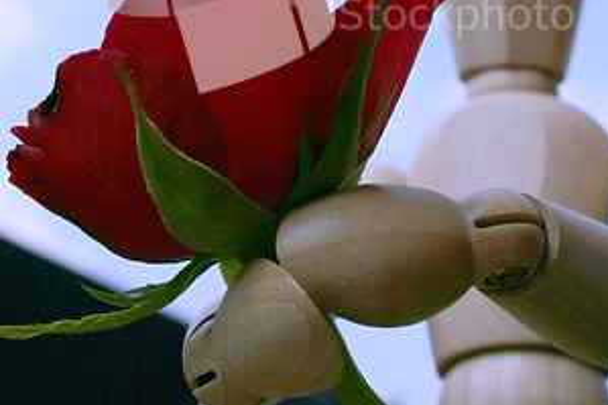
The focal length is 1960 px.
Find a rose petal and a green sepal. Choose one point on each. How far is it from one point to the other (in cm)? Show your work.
Rose petal: at (106, 149), depth ~ 25.1 cm
Green sepal: at (342, 127), depth ~ 25.4 cm
Difference across the image ~ 3.0 cm
Depth difference = 25.4 - 25.1 = 0.3 cm
Distance = sqrt(difference across the image**2 + depth difference**2) = sqrt(3.0**2 + 0.3**2) = 3.0 cm
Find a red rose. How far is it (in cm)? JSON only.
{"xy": [220, 117], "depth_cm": 25.3}
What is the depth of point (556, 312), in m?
0.285
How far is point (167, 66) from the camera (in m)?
0.252
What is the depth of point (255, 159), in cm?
25.2
